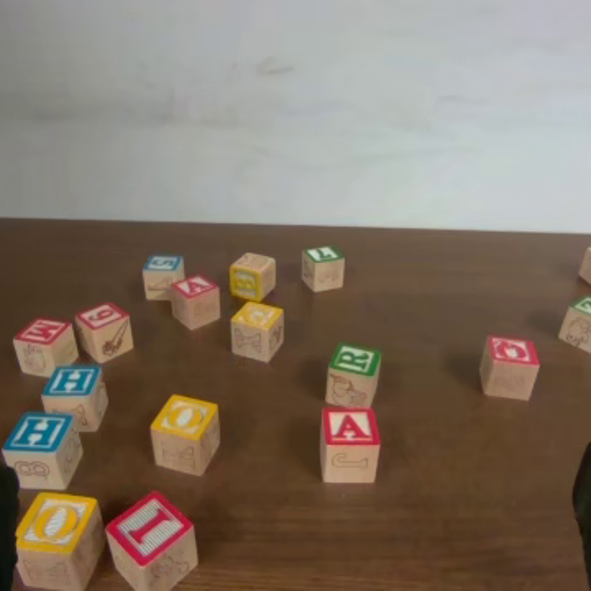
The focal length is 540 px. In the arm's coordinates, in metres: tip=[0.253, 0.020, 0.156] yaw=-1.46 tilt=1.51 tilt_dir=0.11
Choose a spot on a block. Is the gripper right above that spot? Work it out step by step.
Block: pixel (150, 532)
Spot straight below the gripper: below the picture
Error right in the picture ≈ -0.056 m
Error up in the picture ≈ 0.090 m
Picture right, in the arm's axes = (cos(yaw), sin(yaw)) = (cos(-1.46), sin(-1.46)) = (0.111, -0.994)
Picture up, in the arm's axes = (-sin(yaw), cos(yaw)) = (0.994, 0.111)
Move = error right × picture right + error up × picture up = -0.056 × (0.111, -0.994) + 0.090 × (0.994, 0.111) = (0.083, 0.066) m
Goal = tip + move = (0.253, 0.020) + (0.083, 0.066) = (0.336, 0.086) m
Length of the move = √(0.083² + 0.066²) = 0.106 m
Lined up (within 0.02 m)? 0.106 ≥ 0.02, so no
